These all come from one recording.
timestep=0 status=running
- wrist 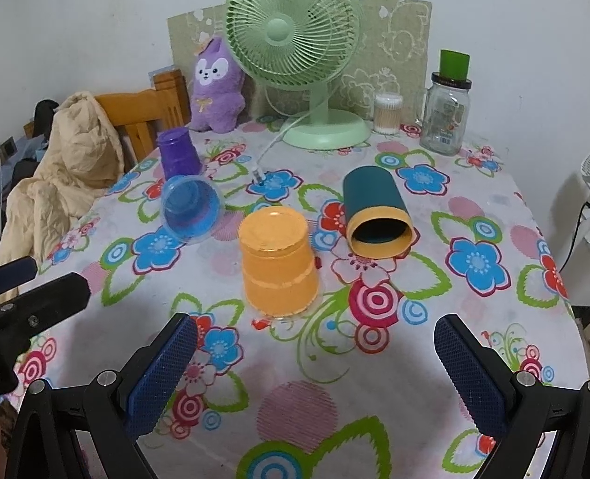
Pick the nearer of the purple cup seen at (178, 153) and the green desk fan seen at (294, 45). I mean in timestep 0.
green desk fan
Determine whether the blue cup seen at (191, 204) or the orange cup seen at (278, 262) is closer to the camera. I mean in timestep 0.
orange cup
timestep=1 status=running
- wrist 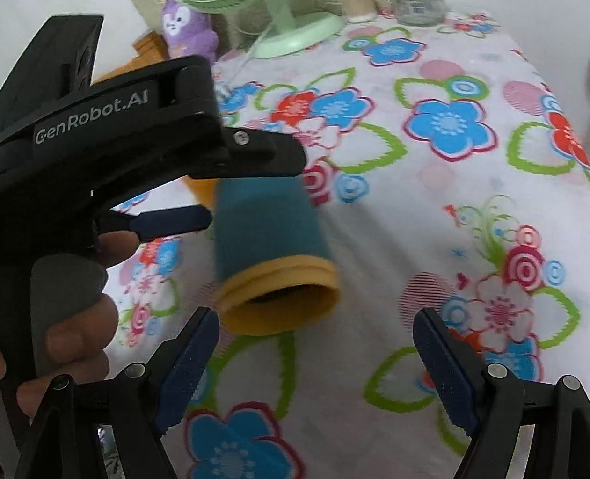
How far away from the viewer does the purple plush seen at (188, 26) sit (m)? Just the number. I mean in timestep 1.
0.449
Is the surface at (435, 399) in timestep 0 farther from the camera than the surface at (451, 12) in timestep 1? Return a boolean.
false
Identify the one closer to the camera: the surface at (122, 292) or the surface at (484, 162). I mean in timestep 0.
surface at (122, 292)
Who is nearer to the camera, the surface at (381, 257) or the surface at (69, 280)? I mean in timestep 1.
surface at (69, 280)
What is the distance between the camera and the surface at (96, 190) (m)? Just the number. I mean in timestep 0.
0.688
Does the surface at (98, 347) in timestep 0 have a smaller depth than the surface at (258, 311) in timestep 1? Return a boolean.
false
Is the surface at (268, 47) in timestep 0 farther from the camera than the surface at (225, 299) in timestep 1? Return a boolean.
true
